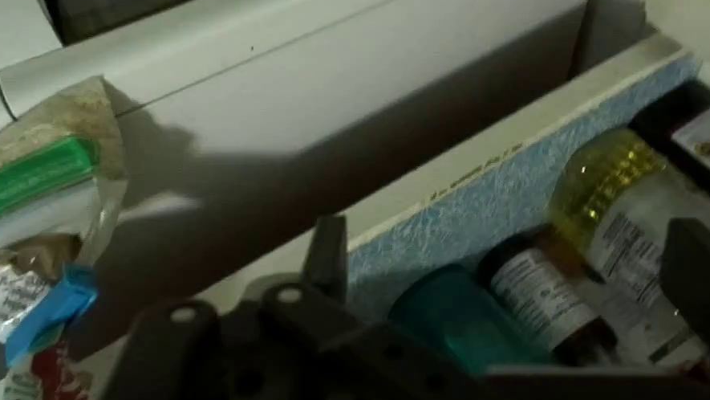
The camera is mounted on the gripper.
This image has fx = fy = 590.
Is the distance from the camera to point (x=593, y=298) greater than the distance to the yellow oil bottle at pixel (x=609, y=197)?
Yes.

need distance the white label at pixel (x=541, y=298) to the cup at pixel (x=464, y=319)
Around 6.0 centimeters.

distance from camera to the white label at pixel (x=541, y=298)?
Around 39.0 centimeters.

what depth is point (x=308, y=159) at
Around 39.5 centimeters.

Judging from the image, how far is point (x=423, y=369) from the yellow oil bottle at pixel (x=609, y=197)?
Around 30.8 centimeters.

